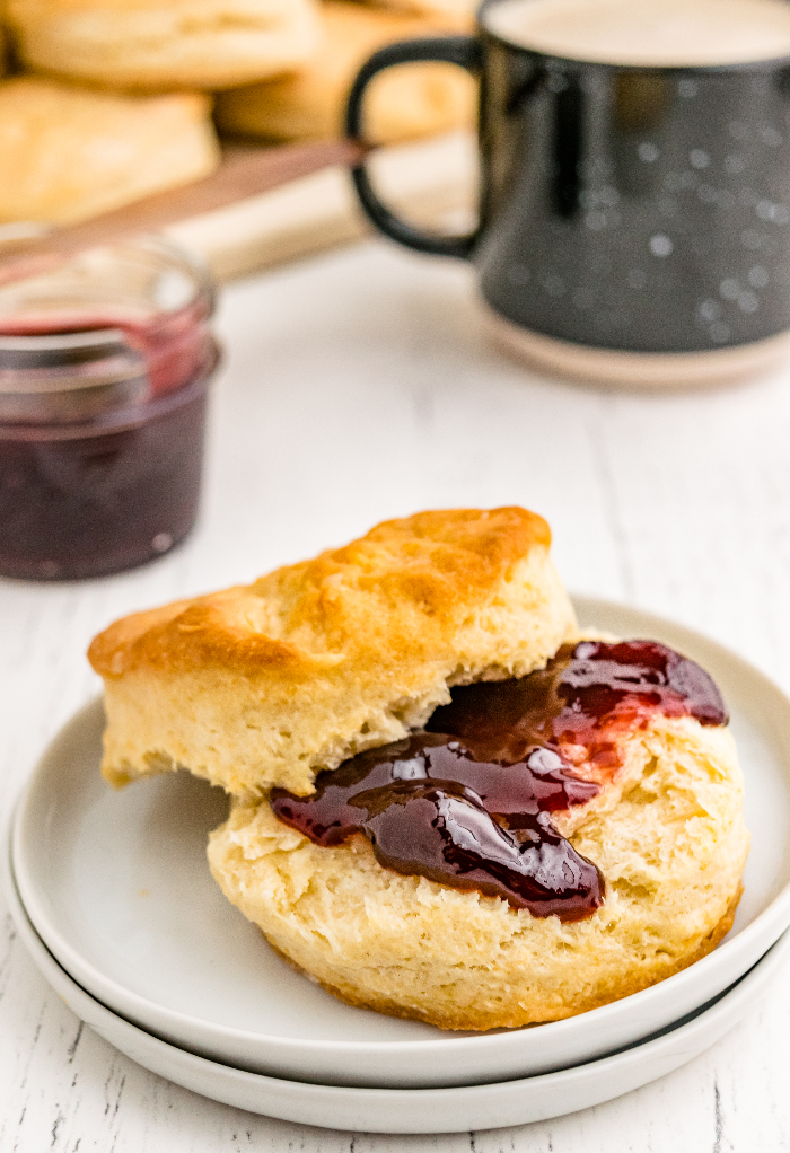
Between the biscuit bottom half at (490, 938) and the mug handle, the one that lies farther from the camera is the mug handle.
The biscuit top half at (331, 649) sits 26.3 centimeters from the camera.
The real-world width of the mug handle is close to 3.5 centimeters.
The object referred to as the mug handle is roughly 5.0 centimeters long.
